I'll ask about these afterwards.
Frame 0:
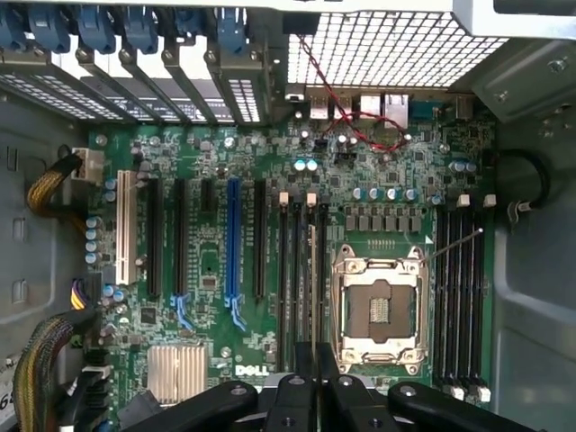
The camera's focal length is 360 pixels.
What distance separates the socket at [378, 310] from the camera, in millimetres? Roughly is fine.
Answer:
Depth: 281 mm.
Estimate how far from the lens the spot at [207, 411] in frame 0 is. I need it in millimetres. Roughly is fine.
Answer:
Roughly 89 mm.
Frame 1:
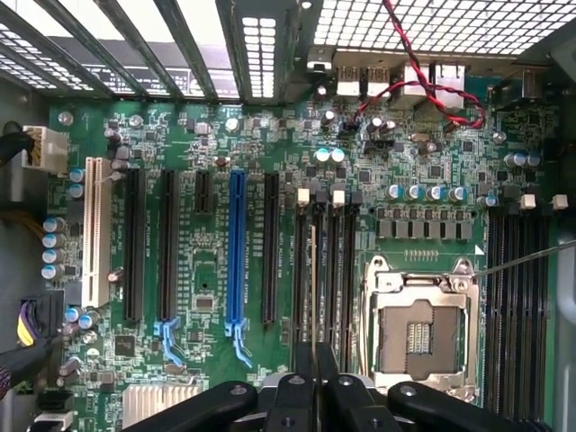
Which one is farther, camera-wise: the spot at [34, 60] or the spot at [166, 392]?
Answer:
The spot at [166, 392], it's more distant.
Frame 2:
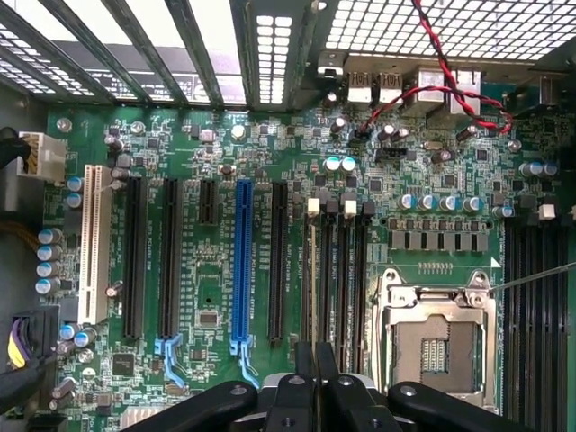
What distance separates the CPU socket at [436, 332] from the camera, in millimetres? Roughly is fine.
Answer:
It's 212 mm away.
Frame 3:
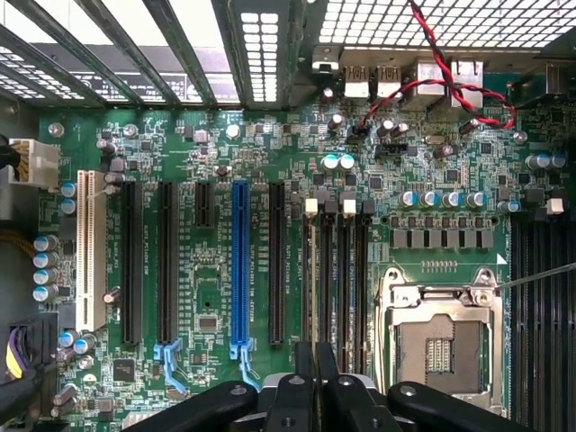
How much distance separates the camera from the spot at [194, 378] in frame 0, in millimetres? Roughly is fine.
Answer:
Roughly 276 mm from the viewpoint.
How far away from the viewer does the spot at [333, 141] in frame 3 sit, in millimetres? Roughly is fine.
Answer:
Its depth is about 207 mm.
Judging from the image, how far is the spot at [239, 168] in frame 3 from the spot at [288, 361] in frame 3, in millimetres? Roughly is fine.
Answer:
About 115 mm.
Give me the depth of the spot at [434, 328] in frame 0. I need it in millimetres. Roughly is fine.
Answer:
The camera is 281 mm from the spot at [434, 328] in frame 0.
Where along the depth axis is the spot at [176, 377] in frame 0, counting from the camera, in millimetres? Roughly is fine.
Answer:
That's 275 mm.
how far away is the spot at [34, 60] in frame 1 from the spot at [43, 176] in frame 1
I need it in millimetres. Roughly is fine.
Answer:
roughly 73 mm
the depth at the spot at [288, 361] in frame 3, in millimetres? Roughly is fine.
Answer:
205 mm from the camera.
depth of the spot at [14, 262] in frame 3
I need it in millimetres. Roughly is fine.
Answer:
190 mm or so.
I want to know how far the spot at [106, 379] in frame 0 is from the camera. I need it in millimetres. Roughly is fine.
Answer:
The depth is 276 mm.
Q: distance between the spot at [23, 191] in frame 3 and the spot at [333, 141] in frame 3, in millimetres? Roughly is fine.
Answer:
Close to 176 mm.
